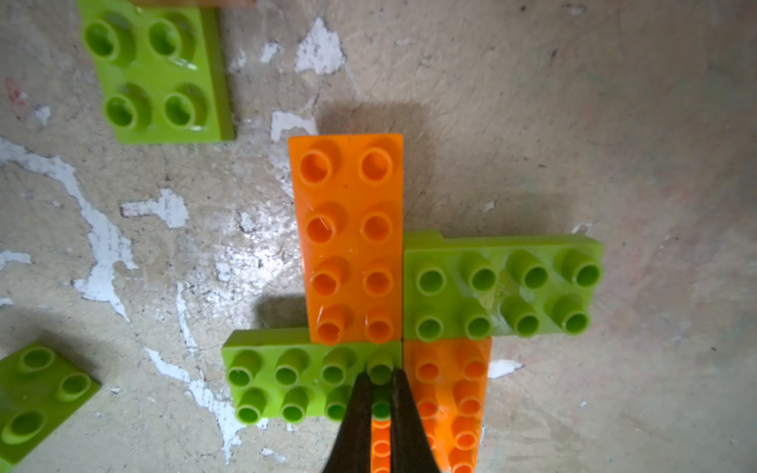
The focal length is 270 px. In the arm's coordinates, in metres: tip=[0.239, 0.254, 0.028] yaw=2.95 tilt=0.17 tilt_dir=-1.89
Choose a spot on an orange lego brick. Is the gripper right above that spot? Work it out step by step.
Orange lego brick: at (345, 170)
Spot straight below the gripper: (378, 387)
Gap right in the image ~ -0.010 m
Gap up in the image ~ 0.070 m
Image right, in the arm's axes = (cos(yaw), sin(yaw)) = (cos(2.95), sin(2.95)) = (-0.982, 0.190)
Image up, in the arm's axes = (-sin(yaw), cos(yaw)) = (-0.190, -0.982)
Move = gap right * image right + gap up * image up = -0.010 * (-0.982, 0.190) + 0.070 * (-0.190, -0.982) = (-0.003, -0.071) m
Target = tip + move = (0.239, 0.254) + (-0.003, -0.071) = (0.236, 0.183) m
Length of the move = sqrt((-0.003)**2 + (-0.071)**2) = 0.071 m
Lined up (within 0.02 m)? 0.071 >= 0.02, so no
